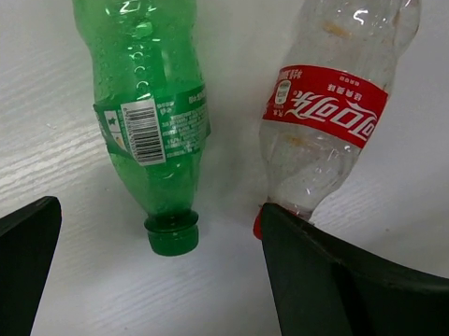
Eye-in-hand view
Question: Point to a red label.
Answer: [332, 128]

Question: In this picture, how far from the camera is the green cap? Tell me briefly.
Answer: Around 8.2 inches.

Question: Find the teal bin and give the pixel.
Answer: This photo doesn't show any teal bin.

